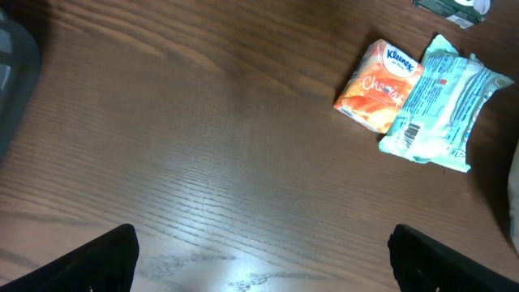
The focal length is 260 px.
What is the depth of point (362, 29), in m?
0.266
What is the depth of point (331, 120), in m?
0.273
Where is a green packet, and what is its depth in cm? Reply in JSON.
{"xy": [426, 138], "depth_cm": 24.9}
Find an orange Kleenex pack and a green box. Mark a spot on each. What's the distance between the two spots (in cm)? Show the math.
Orange Kleenex pack: at (386, 76), depth ≈ 24.0 cm
Green box: at (465, 12), depth ≈ 24.8 cm
Offset in the image plane ≈ 10.2 cm
Depth offset = 24.8 - 24.0 = 0.8 cm
Total distance = √(offset in the image plane² + depth offset²) = √(10.2² + 0.8²) = 10.2 cm
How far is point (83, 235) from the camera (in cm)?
26.3
